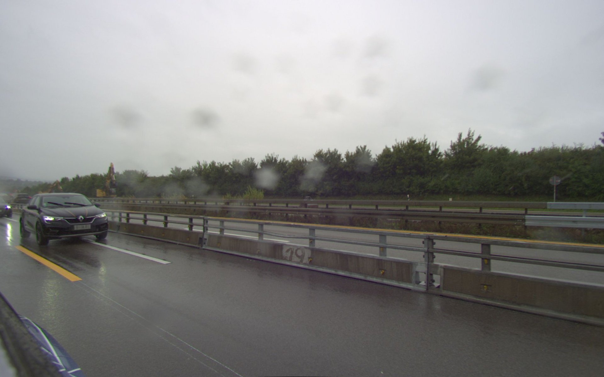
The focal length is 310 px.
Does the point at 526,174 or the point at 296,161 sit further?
the point at 296,161

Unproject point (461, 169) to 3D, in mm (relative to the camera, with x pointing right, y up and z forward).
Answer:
(18537, 1971, 35360)

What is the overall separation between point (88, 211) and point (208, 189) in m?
55.7

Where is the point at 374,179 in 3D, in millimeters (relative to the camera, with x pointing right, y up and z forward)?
(10472, 1025, 42569)

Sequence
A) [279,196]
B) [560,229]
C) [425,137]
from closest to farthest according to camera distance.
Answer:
[560,229] → [425,137] → [279,196]

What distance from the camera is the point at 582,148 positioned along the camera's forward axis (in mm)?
30186

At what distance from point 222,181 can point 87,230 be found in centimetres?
5339

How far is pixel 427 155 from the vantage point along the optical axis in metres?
37.4

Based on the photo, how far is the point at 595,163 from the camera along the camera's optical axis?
27807 millimetres

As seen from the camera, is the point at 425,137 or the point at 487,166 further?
the point at 425,137

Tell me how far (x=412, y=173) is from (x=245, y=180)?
3117cm

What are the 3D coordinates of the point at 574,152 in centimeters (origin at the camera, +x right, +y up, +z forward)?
(2645, 325, 2992)

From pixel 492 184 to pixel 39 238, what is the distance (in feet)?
118

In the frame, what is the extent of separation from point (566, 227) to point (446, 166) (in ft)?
105

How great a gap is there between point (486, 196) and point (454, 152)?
18.9 feet

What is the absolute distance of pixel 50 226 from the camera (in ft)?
32.0

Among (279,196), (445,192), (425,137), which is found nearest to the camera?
(445,192)

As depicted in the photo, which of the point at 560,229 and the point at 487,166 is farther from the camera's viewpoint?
the point at 487,166

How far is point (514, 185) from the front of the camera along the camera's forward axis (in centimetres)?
3066

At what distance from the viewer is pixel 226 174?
2551 inches

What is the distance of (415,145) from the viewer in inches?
1527

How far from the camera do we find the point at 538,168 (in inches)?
1201

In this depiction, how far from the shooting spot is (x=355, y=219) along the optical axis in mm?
14326
